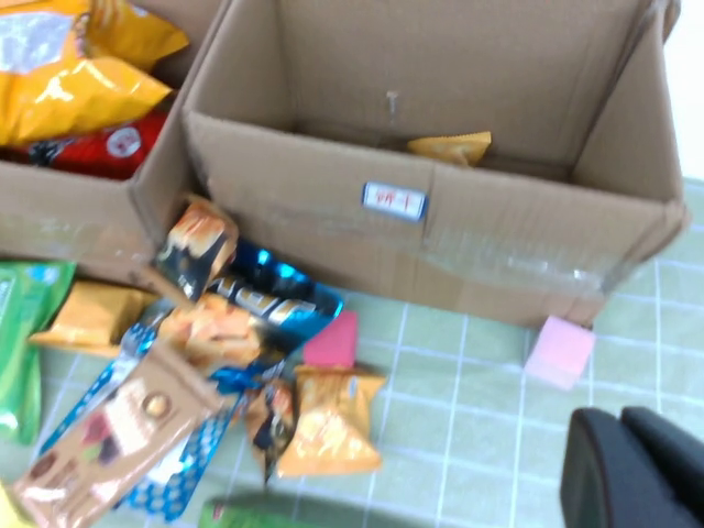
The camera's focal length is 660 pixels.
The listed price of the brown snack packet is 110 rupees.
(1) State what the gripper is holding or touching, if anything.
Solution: The gripper doesn't appear to be holding or touching anything.
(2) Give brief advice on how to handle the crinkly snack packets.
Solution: Grip gently to avoid crushing them
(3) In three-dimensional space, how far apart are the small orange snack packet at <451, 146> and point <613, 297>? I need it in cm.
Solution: 18.5
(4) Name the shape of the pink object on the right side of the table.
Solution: A small cube or block
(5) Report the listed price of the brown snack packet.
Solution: 110 rupees
